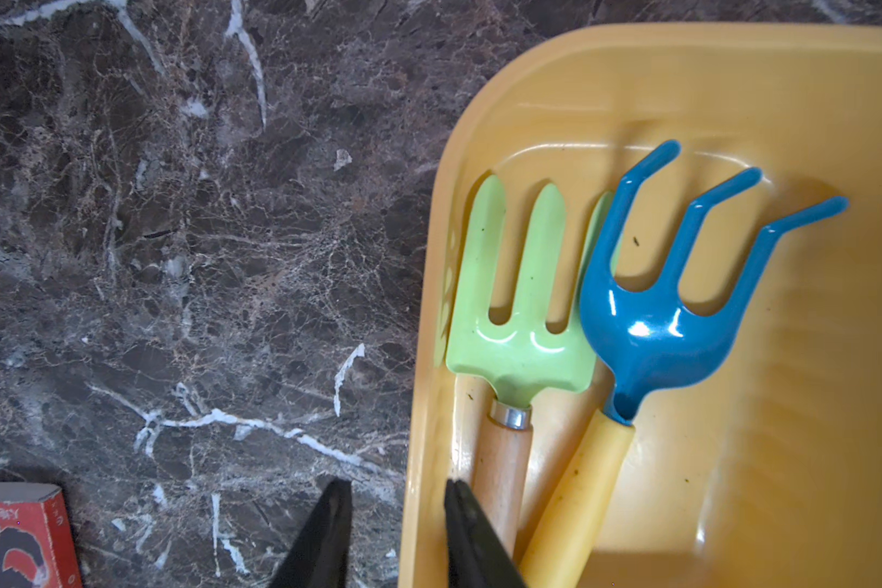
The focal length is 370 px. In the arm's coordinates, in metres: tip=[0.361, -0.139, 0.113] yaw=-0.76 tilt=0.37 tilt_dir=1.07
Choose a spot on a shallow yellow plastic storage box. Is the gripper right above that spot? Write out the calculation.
Shallow yellow plastic storage box: pixel (768, 515)
Where the gripper would land: (405, 444)
Gap right in the picture ≈ 0.158 m
Gap up in the picture ≈ -0.050 m
Picture right, in the arm's axes = (cos(yaw), sin(yaw)) = (cos(-0.76), sin(-0.76)) = (0.725, -0.689)
Picture up, in the arm's axes = (-sin(yaw), cos(yaw)) = (0.689, 0.725)
Move = gap right × picture right + gap up × picture up = 0.158 × (0.725, -0.689) + (-0.050) × (0.689, 0.725) = (0.080, -0.145) m
Target = tip + move = (0.361, -0.139) + (0.080, -0.145) = (0.441, -0.284) m
Length of the move = √(0.080² + (-0.145)²) = 0.166 m
Lined up (within 0.02 m)? 0.166 ≥ 0.02, so no
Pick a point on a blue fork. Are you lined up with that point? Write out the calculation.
Blue fork: pixel (663, 347)
Where the gripper would land: (405, 444)
Gap right in the picture ≈ 0.111 m
Gap up in the picture ≈ 0.020 m
Picture right, in the arm's axes = (cos(yaw), sin(yaw)) = (cos(-0.76), sin(-0.76)) = (0.725, -0.689)
Picture up, in the arm's axes = (-sin(yaw), cos(yaw)) = (0.689, 0.725)
Move = gap right × picture right + gap up × picture up = 0.111 × (0.725, -0.689) + 0.020 × (0.689, 0.725) = (0.094, -0.062) m
Target = tip + move = (0.361, -0.139) + (0.094, -0.062) = (0.455, -0.201) m
Length of the move = √(0.094² + (-0.062)²) = 0.113 m
Lined up (within 0.02 m)? 0.113 ≥ 0.02, so no
